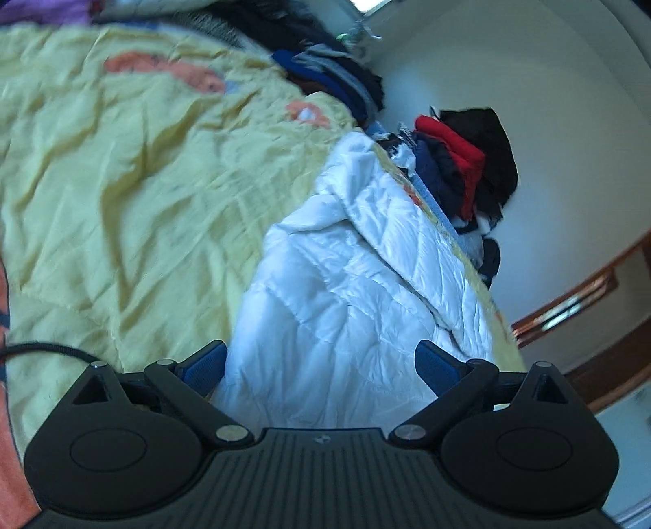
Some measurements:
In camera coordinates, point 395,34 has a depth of 204 centimetres.
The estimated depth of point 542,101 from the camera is 169 centimetres.
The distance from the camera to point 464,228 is 187 centimetres.
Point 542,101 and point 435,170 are 139 centimetres apart.
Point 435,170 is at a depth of 159 centimetres.
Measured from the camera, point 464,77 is 197 centimetres away.
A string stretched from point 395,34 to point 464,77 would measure 72 centimetres.
